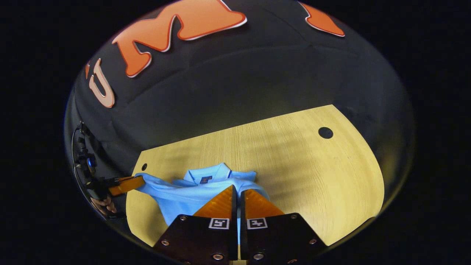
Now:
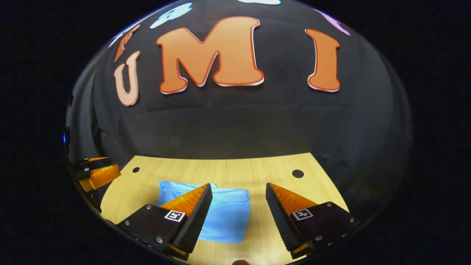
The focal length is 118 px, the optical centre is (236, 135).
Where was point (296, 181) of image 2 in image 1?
[325, 143]
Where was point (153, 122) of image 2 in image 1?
[138, 111]
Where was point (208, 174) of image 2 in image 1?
[215, 149]
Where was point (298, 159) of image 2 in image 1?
[321, 113]
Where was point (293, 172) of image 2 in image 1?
[319, 131]
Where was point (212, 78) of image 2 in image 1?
[177, 37]
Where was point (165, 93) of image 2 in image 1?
[134, 76]
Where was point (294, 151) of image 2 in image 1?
[314, 103]
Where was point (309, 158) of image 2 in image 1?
[333, 111]
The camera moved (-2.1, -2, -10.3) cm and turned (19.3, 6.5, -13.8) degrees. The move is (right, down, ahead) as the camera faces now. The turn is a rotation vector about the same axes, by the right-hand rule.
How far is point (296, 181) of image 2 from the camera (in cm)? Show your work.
Same point in image 1: (325, 143)
Lens distortion: too large to triangulate
Estimated depth ≈ 36.5 cm
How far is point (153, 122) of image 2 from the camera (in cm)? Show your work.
Same point in image 1: (138, 111)
Lens distortion: too large to triangulate
Estimated depth ≈ 41.3 cm
